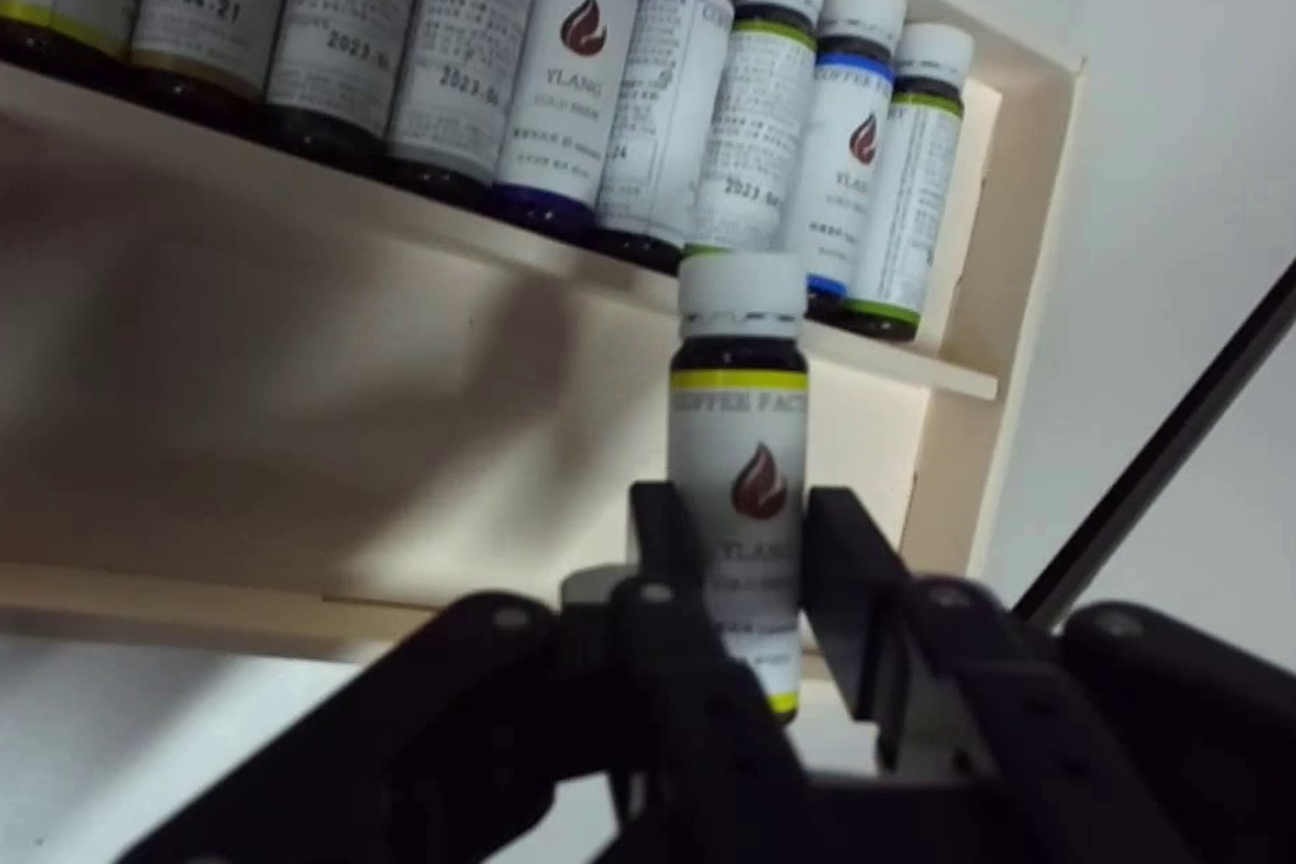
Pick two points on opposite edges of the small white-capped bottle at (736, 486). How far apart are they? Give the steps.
Actual size ≈ 2.1 cm
Endpoints: (674, 486), (806, 486)
Size in the image = 806 − 674 = 132 px
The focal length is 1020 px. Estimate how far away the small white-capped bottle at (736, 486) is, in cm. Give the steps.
Depth = focal length × actual size ÷ size in the image = 1020 × 2.1 ÷ 132 = 16.2 cm
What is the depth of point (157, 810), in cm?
21.4
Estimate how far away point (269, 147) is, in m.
0.19
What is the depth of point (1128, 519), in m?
0.34
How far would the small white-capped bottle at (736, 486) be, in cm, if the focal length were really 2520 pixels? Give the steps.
Depth = focal length × actual size ÷ size in the image = 2520 × 2.1 ÷ 132 = 40.1 cm
